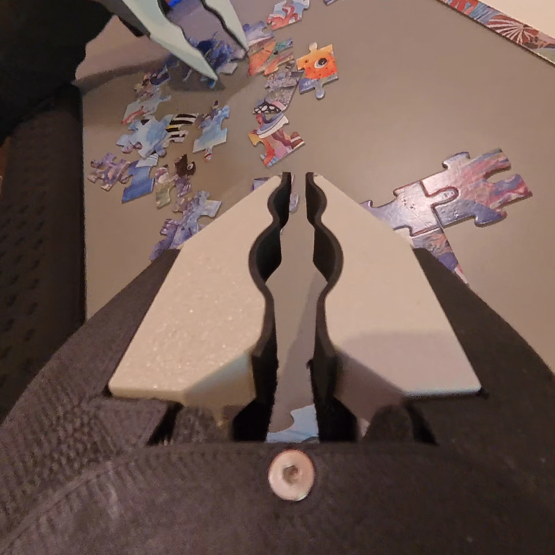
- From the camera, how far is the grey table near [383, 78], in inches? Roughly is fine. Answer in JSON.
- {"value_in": 10}
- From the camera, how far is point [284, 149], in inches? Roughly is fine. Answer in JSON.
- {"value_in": 11}
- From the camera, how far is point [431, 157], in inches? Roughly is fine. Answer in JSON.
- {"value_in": 9}
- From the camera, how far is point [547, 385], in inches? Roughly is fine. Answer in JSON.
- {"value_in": 3}
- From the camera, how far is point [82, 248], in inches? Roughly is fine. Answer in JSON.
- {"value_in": 13}
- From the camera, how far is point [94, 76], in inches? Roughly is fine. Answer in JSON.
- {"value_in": 19}
